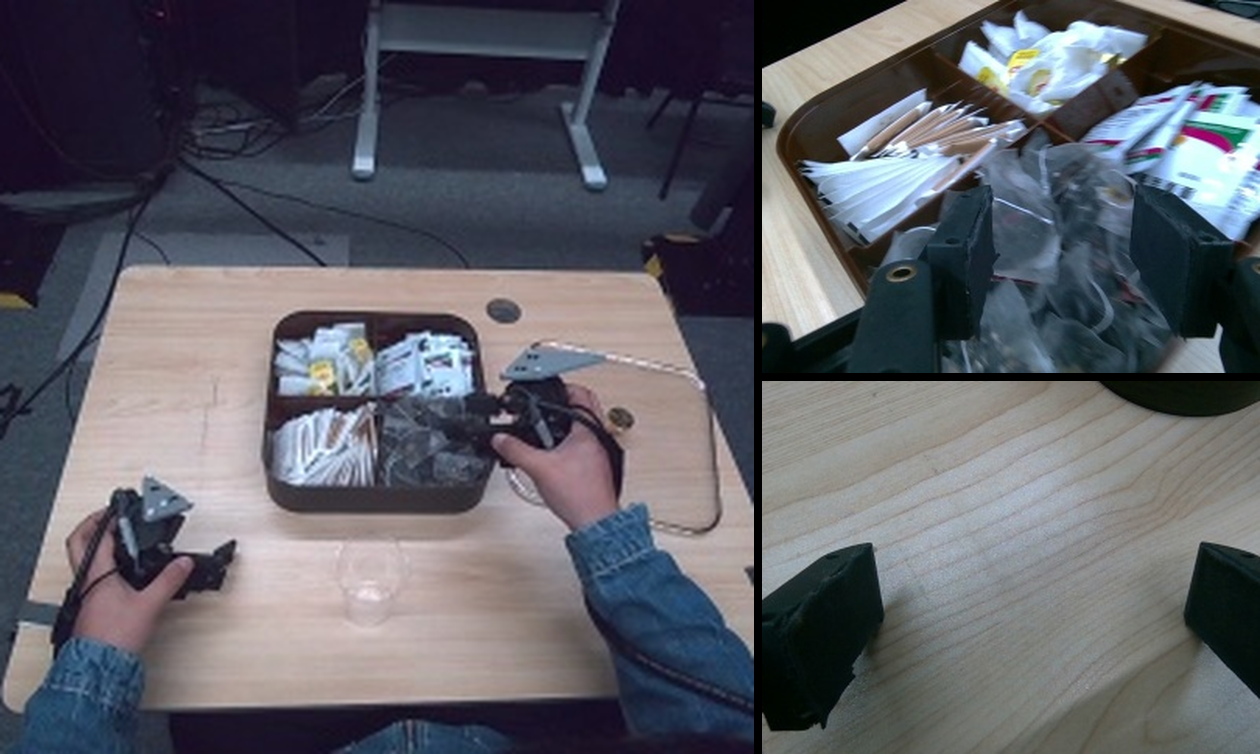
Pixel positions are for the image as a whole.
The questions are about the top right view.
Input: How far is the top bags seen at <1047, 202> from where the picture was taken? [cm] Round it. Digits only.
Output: 17
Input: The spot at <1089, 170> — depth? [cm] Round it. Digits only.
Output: 17
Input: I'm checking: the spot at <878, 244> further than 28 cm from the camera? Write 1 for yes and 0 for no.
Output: 0
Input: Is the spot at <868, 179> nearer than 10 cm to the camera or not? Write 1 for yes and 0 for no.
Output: 0
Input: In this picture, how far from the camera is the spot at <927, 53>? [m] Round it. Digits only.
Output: 0.26
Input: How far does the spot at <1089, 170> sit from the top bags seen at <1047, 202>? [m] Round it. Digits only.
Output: 0.03
